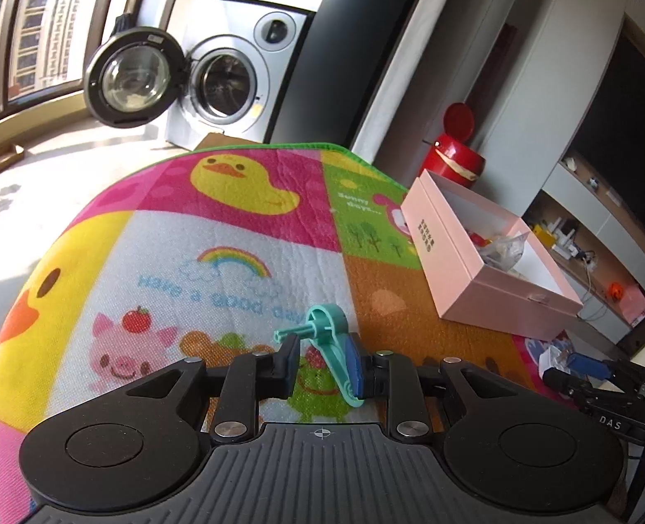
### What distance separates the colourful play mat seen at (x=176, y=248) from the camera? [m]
0.213 m.

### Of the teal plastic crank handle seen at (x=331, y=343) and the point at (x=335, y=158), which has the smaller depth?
The teal plastic crank handle seen at (x=331, y=343).

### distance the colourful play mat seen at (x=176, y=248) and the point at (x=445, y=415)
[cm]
20.5 cm.

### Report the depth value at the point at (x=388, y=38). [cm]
93.0 cm.

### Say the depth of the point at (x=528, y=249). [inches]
15.2 in.

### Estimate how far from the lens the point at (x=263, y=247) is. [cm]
25.2 cm.

